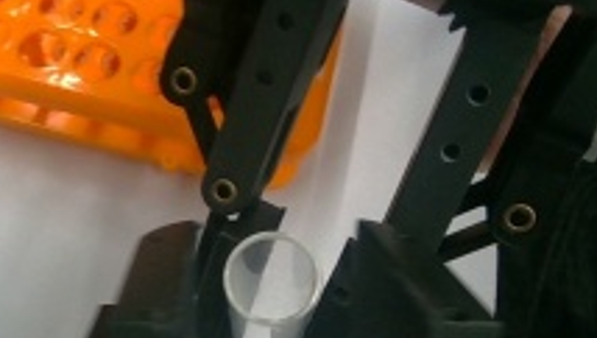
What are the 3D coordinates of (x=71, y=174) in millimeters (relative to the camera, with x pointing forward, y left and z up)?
(257, 100, -2)

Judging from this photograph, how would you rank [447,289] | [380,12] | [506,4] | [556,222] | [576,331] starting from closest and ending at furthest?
1. [447,289]
2. [506,4]
3. [380,12]
4. [576,331]
5. [556,222]

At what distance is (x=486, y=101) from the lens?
0.351 ft

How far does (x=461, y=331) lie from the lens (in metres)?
0.075

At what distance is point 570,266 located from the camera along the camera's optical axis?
0.403 m

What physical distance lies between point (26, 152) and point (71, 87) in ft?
0.181

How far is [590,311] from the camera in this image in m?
0.391

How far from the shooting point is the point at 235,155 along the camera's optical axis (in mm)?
125

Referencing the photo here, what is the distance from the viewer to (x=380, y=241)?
0.096 m

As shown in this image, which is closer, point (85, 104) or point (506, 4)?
point (506, 4)

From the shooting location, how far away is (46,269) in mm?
236

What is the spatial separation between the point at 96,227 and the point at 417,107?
0.162 m

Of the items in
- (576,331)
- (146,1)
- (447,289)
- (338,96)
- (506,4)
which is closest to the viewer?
(447,289)

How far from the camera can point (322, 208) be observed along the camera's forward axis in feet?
0.895

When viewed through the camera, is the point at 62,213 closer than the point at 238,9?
No

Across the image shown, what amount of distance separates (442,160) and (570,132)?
0.071 feet

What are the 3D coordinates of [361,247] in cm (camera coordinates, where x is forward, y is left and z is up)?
(9.9, -1.0, -1.3)

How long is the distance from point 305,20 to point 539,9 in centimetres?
3.9

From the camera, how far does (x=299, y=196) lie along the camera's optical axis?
10.76 inches

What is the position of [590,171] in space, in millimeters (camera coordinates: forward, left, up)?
(444, -197, -4)

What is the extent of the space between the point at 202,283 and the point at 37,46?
0.150m

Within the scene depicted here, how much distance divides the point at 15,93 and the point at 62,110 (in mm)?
19

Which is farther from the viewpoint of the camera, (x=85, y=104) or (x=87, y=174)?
(x=87, y=174)
